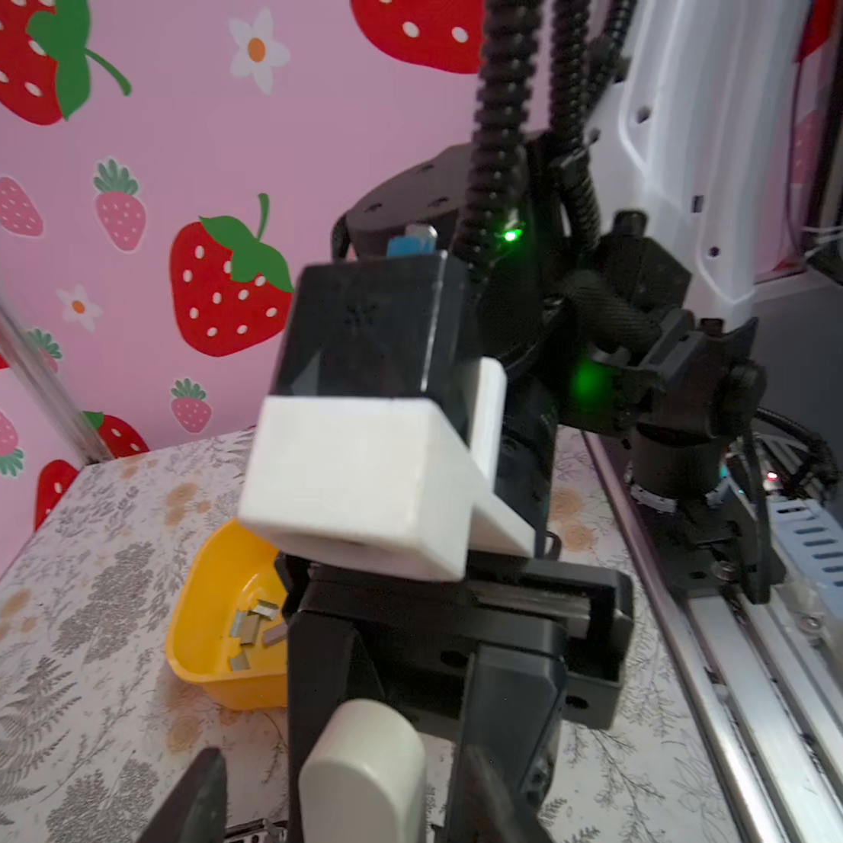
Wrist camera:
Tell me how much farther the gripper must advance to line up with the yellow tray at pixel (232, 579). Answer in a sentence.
Along the gripper's pointing direction, the yellow tray at pixel (232, 579) lies ahead of the fingertips by 33.1 centimetres.
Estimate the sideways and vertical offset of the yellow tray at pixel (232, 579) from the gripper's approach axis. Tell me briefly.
It's 10.2 centimetres to the left and 20.8 centimetres down.
